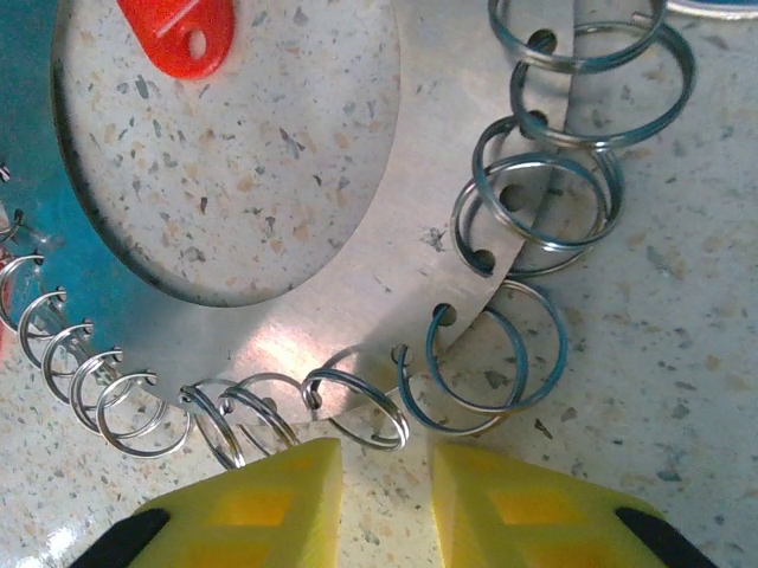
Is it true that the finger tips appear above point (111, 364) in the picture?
No

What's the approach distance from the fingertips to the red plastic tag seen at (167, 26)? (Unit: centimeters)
About 3.9 cm

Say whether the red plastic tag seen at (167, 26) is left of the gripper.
Yes

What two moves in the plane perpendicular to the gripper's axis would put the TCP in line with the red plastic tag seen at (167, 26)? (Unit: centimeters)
4.5 cm to the left, 7.9 cm up

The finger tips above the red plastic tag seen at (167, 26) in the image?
No

